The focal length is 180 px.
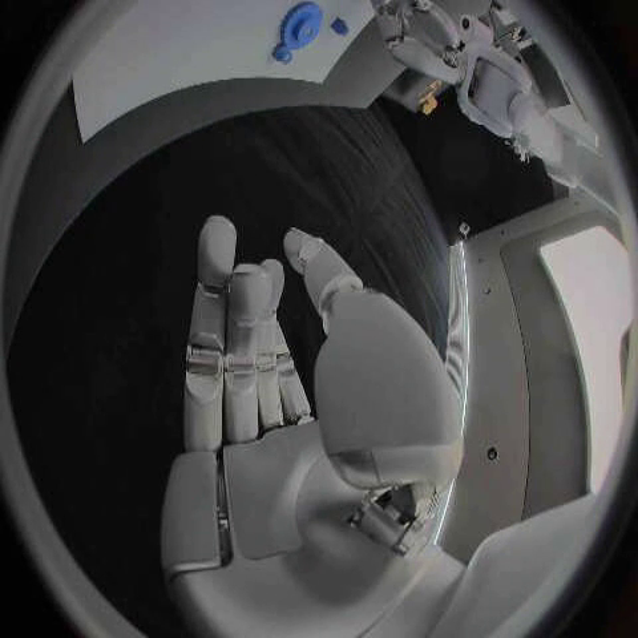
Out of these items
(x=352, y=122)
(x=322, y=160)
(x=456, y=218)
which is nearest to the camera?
(x=322, y=160)

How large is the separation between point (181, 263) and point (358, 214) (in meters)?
0.850

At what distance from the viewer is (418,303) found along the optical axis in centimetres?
116.5

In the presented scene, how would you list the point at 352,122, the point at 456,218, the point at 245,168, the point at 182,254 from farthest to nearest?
the point at 456,218 > the point at 352,122 > the point at 245,168 > the point at 182,254

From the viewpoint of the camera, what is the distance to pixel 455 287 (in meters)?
1.867

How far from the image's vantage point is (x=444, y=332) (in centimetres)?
147.1

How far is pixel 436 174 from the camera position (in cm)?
190.0

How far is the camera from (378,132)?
1402 millimetres

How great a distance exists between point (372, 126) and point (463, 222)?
1899 millimetres

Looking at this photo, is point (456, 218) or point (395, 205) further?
point (456, 218)

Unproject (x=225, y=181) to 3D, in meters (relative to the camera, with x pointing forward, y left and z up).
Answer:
(0.507, 0.301, 0.375)

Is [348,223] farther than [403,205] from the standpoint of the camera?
No

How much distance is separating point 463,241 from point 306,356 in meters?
3.229

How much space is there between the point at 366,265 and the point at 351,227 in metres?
0.168

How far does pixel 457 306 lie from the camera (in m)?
1.693

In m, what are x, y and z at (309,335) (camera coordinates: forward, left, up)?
(0.592, 0.014, -0.047)

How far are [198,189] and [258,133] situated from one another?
37.7 centimetres

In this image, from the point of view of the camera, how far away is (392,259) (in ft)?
3.410

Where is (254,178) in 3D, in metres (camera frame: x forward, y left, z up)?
(0.575, 0.219, 0.416)

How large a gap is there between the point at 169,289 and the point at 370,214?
102.6 centimetres

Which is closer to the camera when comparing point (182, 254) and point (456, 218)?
point (182, 254)

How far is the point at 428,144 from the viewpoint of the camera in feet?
5.575

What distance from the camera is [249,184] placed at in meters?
0.560
